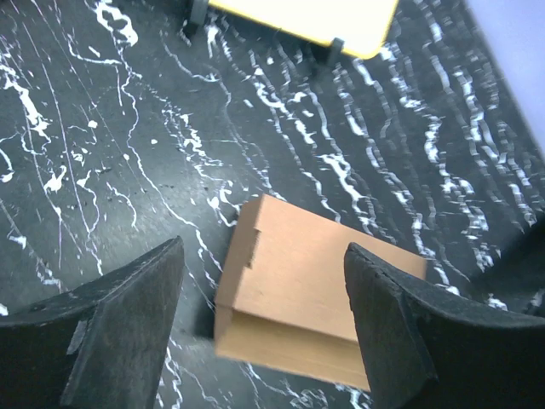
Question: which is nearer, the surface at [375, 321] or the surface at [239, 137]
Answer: The surface at [375, 321], I think.

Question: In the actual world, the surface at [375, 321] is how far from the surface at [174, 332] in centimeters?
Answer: Estimated: 20.6 centimetres.

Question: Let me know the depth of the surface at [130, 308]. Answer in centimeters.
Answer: 9.2 centimetres.

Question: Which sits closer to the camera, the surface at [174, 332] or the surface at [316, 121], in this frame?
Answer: The surface at [174, 332], it seems.

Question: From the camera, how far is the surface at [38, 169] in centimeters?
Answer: Close to 24.7 centimetres.

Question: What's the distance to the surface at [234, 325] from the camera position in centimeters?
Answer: The camera is 27.0 centimetres from the surface at [234, 325].

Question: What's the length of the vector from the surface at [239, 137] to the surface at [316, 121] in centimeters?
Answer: That's roughly 9.5 centimetres.

